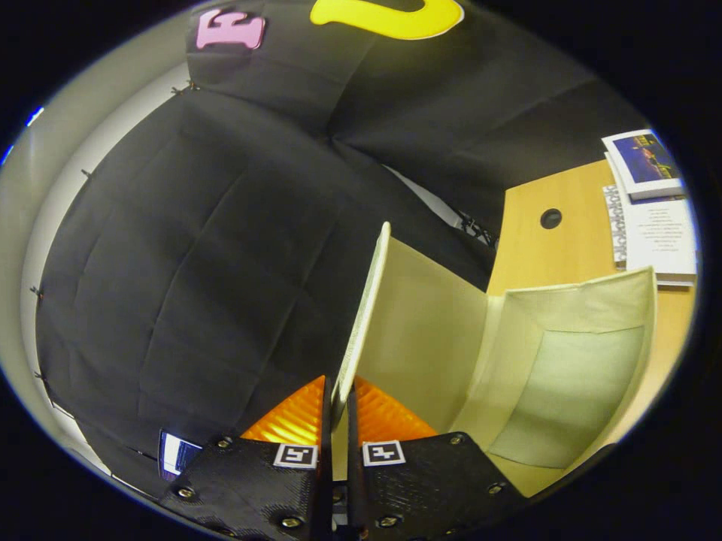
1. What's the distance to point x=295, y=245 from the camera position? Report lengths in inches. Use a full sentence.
Point x=295, y=245 sits 29.6 inches from the camera.
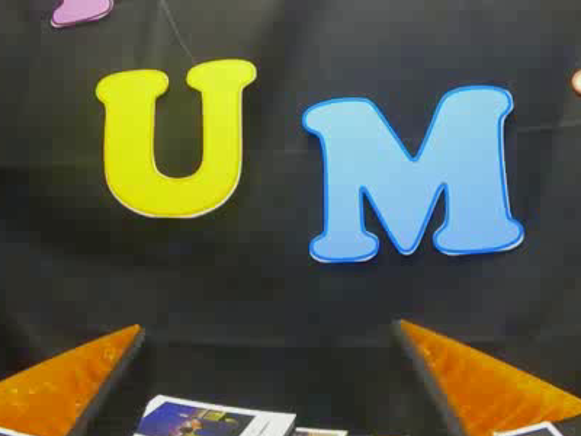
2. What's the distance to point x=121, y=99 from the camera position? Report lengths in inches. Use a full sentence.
Point x=121, y=99 sits 35.7 inches from the camera.
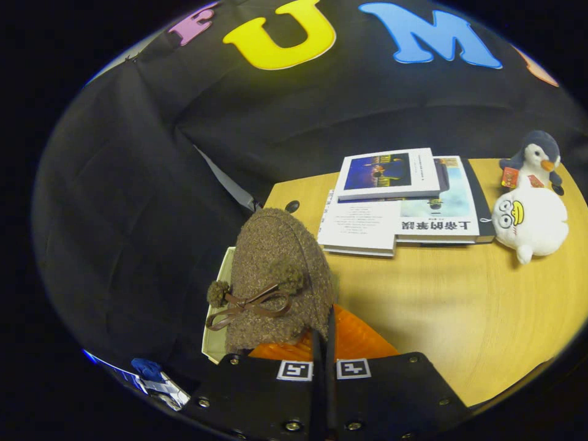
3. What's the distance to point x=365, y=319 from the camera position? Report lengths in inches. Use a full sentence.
Point x=365, y=319 sits 13.2 inches from the camera.
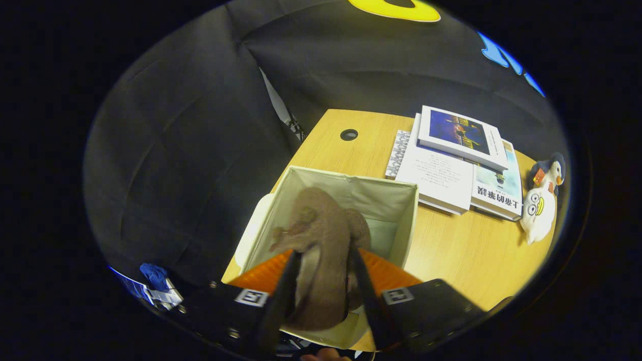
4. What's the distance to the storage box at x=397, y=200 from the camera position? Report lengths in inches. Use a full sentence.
The storage box at x=397, y=200 sits 9.1 inches from the camera.
